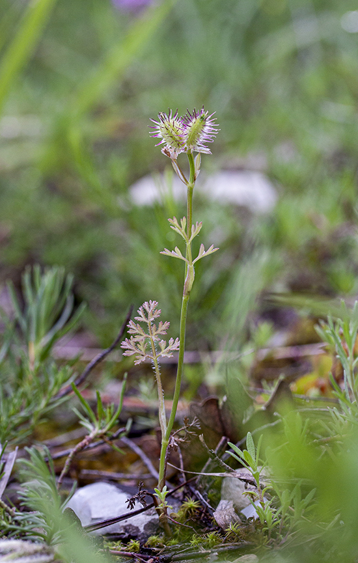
Given the surface at (232, 414) and the umbel inflorescence, return the one closer to the camera.
The umbel inflorescence.
Could you work out the distance between the umbel inflorescence at (185, 132) and the thin green stem at (184, 316) in m? Roughly is fine.
0.05 m.
What's the 3D distance the surface at (335, 436) to the wildflower plant at (151, 342) in m? Roughly is fine.
0.06 m.
Estimate the distance from the camera to the thin green stem at (184, 316). (Unit: m) Roughly is fine.
0.16 m.
Calculate the distance from the surface at (232, 414) to the surface at (339, 431). (Unit: m) Roughly is fine.
0.04 m.
Range to the surface at (339, 431) in m? Roughly is fine.
0.16 m.
From where this photo was taken, how far away is the wildflower plant in m? Roughly is fine.
0.16 m.
Please tell me the depth of the surface at (239, 418) as seen from the camera. (Unit: m) Roughly is fine.
0.19 m.
